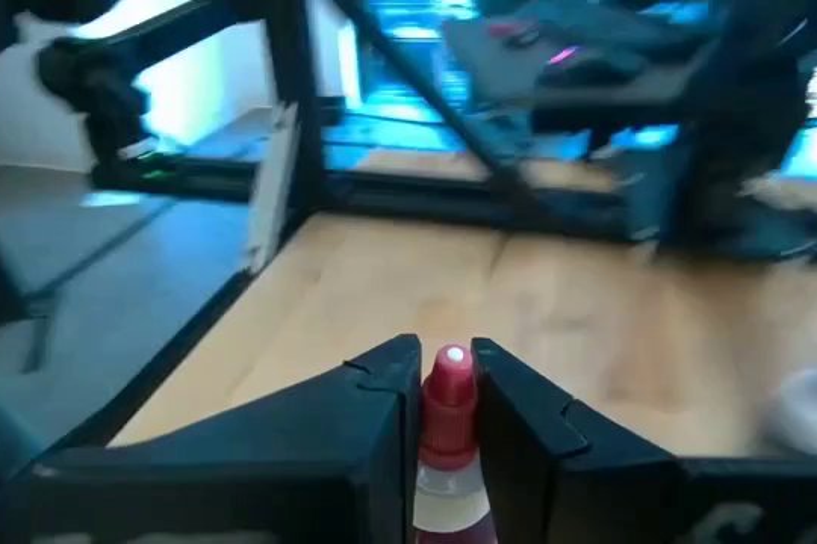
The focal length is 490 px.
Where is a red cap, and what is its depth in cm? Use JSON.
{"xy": [448, 445], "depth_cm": 9.0}
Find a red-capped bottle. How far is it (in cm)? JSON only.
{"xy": [451, 508], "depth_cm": 9.5}
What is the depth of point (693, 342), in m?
0.33
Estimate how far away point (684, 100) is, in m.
0.37
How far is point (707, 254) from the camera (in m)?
0.40
